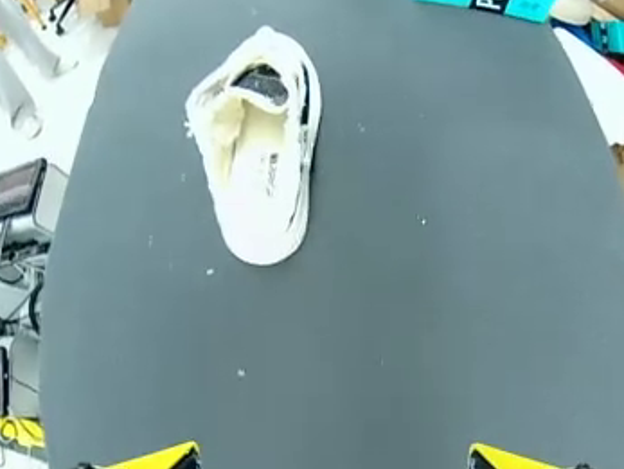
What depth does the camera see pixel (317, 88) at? 39.5 centimetres
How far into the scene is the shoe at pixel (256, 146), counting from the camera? 36.5 centimetres
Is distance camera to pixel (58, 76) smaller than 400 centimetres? yes
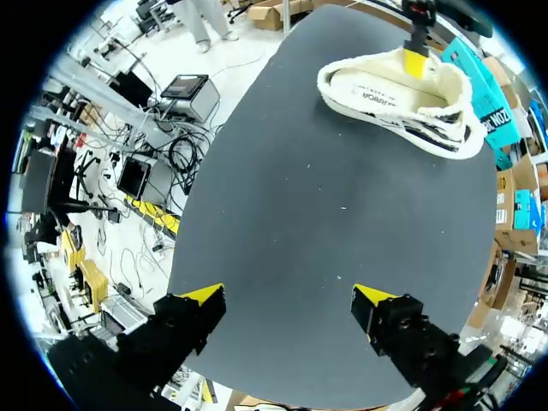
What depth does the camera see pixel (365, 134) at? 24.4 centimetres
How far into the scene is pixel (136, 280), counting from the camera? 101.9 centimetres
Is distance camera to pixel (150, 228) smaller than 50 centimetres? no
